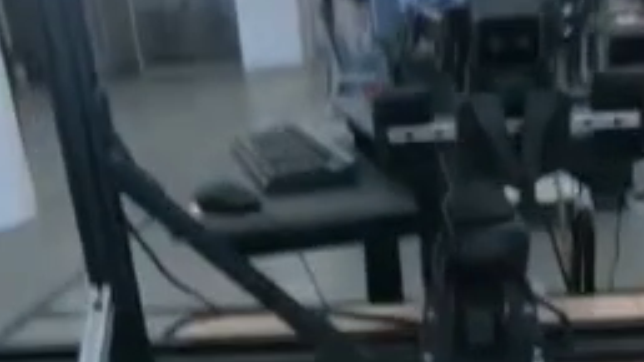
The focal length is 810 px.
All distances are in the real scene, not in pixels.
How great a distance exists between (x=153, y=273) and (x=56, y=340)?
0.131 m

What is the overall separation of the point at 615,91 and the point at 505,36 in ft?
0.276

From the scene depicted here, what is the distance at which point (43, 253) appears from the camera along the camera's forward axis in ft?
12.807

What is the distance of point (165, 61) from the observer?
176.56 inches

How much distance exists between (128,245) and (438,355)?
0.324m

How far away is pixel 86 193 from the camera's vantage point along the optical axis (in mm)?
794

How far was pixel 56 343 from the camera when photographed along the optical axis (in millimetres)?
905

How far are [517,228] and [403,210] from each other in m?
0.420

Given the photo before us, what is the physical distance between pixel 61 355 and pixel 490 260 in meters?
0.461

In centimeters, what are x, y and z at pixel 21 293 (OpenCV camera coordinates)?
(-117.9, 45.8, 338.4)

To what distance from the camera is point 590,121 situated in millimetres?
547

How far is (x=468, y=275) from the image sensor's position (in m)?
0.768

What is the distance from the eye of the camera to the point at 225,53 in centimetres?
448.0

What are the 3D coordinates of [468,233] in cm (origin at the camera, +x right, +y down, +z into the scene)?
(13.7, 4.9, 74.8)

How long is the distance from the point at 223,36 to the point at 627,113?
4049 millimetres

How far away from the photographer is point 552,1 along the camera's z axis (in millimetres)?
543

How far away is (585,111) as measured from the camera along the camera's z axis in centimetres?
54.8

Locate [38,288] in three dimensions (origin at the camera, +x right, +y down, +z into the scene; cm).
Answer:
(-112.8, 44.5, 343.3)
